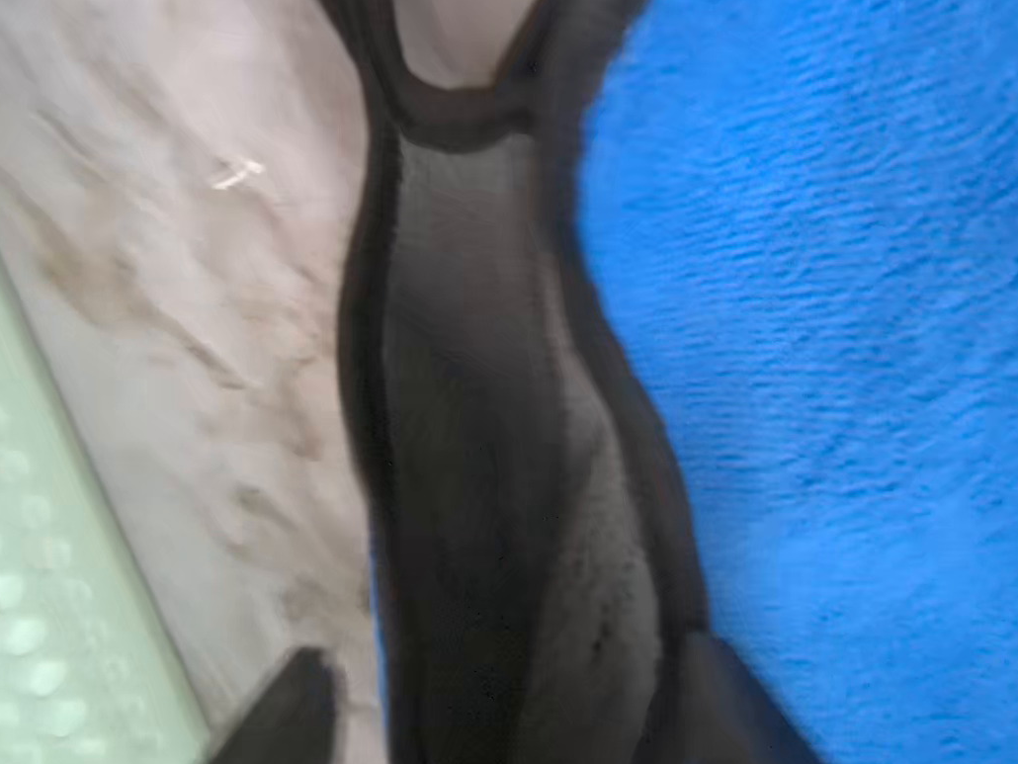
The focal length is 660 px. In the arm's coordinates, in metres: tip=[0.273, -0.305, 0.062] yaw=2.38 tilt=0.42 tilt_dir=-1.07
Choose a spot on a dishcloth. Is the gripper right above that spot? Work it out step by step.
Dishcloth: at (1016, 297)
Where the gripper would land: (610, 468)
Gap right in the image ≈ 0.056 m
Gap up in the image ≈ 0.050 m
Image right, in the arm's axes = (cos(yaw), sin(yaw)) = (cos(2.38), sin(2.38)) = (-0.724, 0.690)
Image up, in the arm's axes = (-sin(yaw), cos(yaw)) = (-0.690, -0.724)
Move = gap right * image right + gap up * image up = 0.056 * (-0.724, 0.690) + 0.050 * (-0.690, -0.724) = (-0.075, 0.002) m
Goal = tip + move = (0.273, -0.305) + (-0.075, 0.002) = (0.198, -0.303) m
Length of the move = sqrt((-0.075)^2 + 0.002^2) = 0.075 m
Lined up (within 0.02 m)? 0.075 >= 0.02, so no
